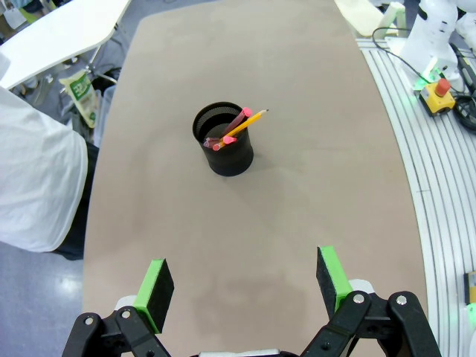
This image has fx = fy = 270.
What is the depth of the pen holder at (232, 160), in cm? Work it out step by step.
Real size ≈ 12.5 cm
Opposite edges: (212, 104), (233, 176)
Size in pixels = √((233 - 212)² + (176 - 104)²) = 75 px
Depth = focal length × real size / size in pixels = 270 × 12.5 / 75 = 45.0 cm
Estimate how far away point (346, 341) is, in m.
0.073
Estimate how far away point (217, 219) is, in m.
0.438
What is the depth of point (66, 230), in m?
0.594
